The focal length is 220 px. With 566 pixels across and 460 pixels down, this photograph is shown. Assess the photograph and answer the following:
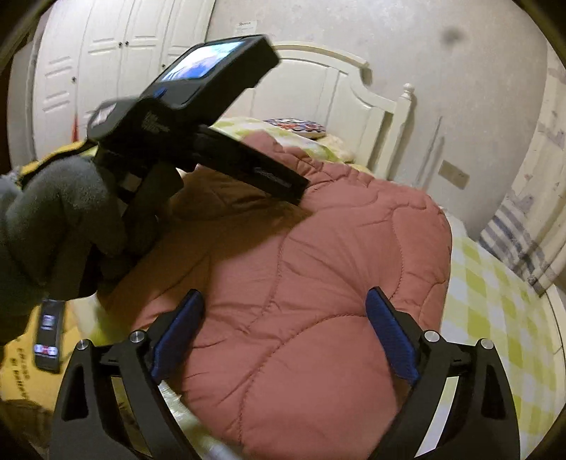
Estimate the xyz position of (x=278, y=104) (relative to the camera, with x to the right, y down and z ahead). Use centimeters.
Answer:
(-4.7, -88.5, 131.9)

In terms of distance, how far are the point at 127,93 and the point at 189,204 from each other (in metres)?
2.023

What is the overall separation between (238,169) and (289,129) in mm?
961

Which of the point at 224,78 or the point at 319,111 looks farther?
the point at 319,111

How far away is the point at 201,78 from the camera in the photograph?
0.312ft

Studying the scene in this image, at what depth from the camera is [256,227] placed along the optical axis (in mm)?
141

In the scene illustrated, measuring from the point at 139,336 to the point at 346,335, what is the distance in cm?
9.3

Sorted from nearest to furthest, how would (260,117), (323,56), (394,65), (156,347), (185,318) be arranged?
1. (156,347)
2. (185,318)
3. (394,65)
4. (323,56)
5. (260,117)

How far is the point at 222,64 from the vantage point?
9.7cm

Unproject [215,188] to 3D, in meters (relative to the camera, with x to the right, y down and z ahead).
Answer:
(-0.048, -0.031, 0.144)

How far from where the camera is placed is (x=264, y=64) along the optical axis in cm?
11.5

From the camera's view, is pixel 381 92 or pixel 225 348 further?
pixel 381 92

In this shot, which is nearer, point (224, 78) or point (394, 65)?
point (224, 78)

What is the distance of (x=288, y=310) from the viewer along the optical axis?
4.07 inches

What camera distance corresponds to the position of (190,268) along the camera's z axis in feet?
0.375

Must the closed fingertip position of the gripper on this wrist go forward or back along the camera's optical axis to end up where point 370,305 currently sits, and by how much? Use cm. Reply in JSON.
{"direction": "back", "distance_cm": 2.5}

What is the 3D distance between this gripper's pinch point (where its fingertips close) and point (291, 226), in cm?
4.4

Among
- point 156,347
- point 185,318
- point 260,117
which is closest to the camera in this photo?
point 156,347

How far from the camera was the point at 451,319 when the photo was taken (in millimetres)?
214

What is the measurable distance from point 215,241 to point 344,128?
4.083 ft

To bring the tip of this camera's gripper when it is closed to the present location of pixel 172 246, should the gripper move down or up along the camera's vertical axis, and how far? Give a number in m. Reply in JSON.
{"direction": "up", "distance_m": 0.028}

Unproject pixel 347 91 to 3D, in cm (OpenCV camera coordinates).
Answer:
(35.5, -80.7, 101.5)

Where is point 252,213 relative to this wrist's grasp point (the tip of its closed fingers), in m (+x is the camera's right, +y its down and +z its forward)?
(-0.024, -0.050, 0.019)

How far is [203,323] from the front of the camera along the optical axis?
9.7cm

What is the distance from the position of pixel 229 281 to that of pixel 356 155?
4.055 feet

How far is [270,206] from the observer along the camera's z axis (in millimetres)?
155

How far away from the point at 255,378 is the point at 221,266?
6.4 centimetres
